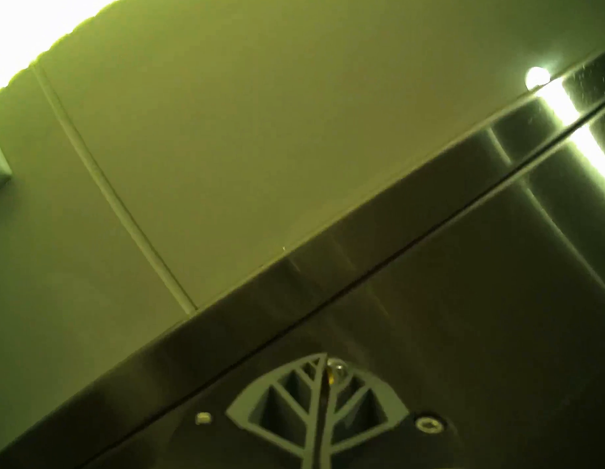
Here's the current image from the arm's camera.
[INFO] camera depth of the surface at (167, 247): 29.3 cm
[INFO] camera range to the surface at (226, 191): 29.8 cm
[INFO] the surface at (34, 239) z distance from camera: 28.7 cm
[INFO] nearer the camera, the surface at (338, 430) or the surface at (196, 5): the surface at (338, 430)
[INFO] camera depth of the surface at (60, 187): 29.1 cm
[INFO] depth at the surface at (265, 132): 30.3 cm
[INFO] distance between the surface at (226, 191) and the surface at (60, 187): 16.4 cm
